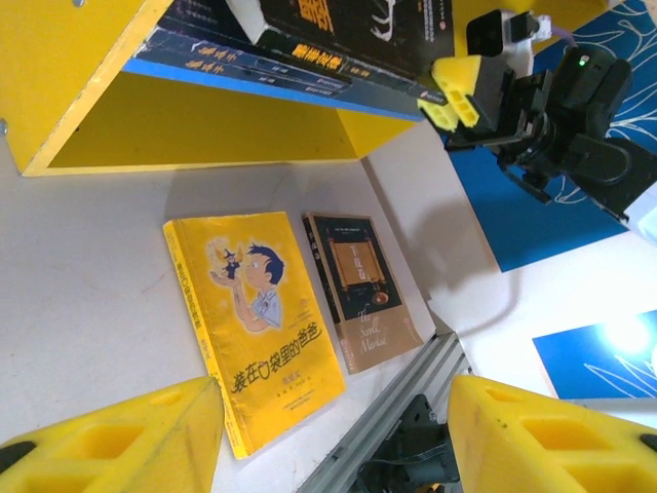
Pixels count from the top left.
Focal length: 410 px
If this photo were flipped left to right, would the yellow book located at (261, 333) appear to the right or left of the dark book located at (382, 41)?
right

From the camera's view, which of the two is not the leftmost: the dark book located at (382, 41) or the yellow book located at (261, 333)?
the dark book

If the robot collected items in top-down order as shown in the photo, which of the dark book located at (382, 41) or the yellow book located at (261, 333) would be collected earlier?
the dark book

